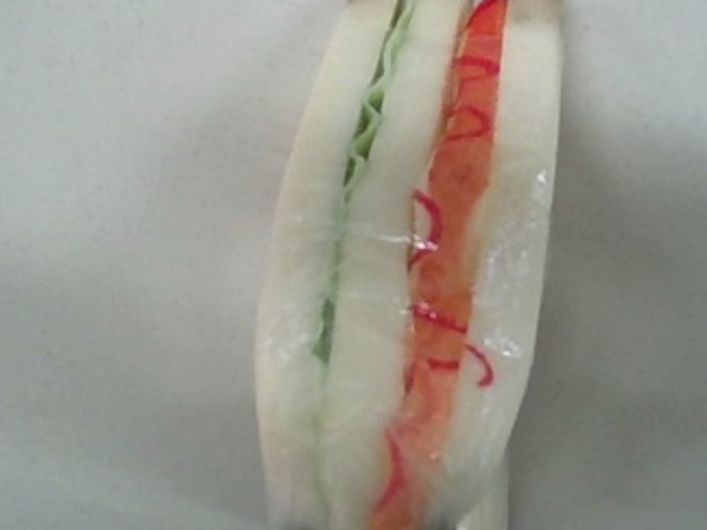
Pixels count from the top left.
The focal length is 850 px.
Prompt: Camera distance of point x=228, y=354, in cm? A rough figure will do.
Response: 22

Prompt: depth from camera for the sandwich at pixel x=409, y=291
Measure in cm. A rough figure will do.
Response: 13

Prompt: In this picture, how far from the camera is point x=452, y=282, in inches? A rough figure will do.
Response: 5

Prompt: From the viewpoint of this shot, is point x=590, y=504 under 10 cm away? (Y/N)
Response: N

